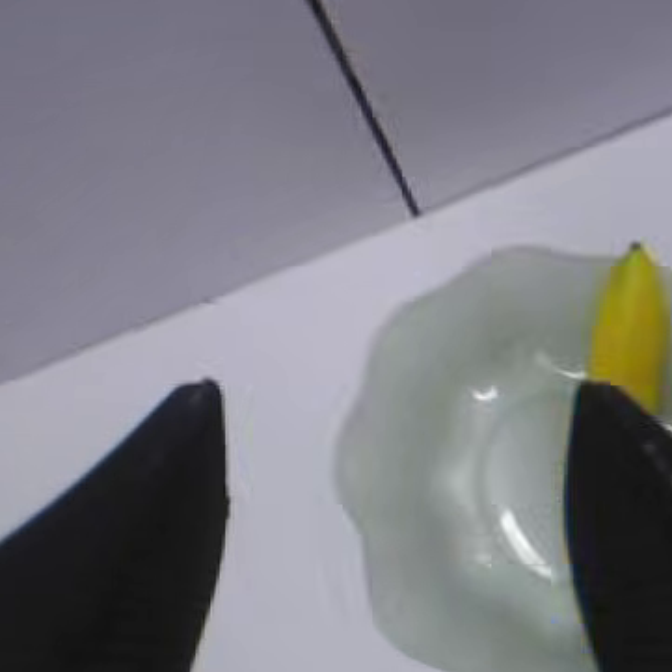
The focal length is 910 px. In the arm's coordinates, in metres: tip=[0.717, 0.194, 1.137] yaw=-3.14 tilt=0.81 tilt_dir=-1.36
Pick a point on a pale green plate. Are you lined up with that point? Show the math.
Pale green plate: at (419, 479)
Going straight down, the gripper lands at: (535, 575)
Offset right in the picture ~ -0.056 m
Offset up in the picture ~ 0.044 m
Picture right, in the arm's axes = (cos(yaw), sin(yaw)) = (cos(-3.14), sin(-3.14)) = (-1.000, -0.002)
Picture up, in the arm's axes = (-sin(yaw), cos(yaw)) = (0.002, -1.000)
Move = offset right * picture right + offset up * picture up = -0.056 * (-1.000, -0.002) + 0.044 * (0.002, -1.000) = (0.056, -0.044) m
Target = tip + move = (0.717, 0.194) + (0.056, -0.044) = (0.773, 0.150) m
Length of the move = sqrt(0.056**2 + (-0.044)**2) = 0.071 m
Lined up (within 0.02 m)? 0.071 >= 0.02, so no
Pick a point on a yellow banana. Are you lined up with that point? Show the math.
Yellow banana: at (630, 334)
Going straight down, the gripper lands at: (535, 575)
Offset right in the picture ~ 0.051 m
Offset up in the picture ~ 0.098 m
Picture right, in the arm's axes = (cos(yaw), sin(yaw)) = (cos(-3.14), sin(-3.14)) = (-1.000, -0.002)
Picture up, in the arm's axes = (-sin(yaw), cos(yaw)) = (0.002, -1.000)
Move = offset right * picture right + offset up * picture up = 0.051 * (-1.000, -0.002) + 0.098 * (0.002, -1.000) = (-0.051, -0.098) m
Target = tip + move = (0.717, 0.194) + (-0.051, -0.098) = (0.666, 0.096) m
Length of the move = sqrt((-0.051)**2 + (-0.098)**2) = 0.110 m
Lined up (within 0.02 m)? 0.110 >= 0.02, so no
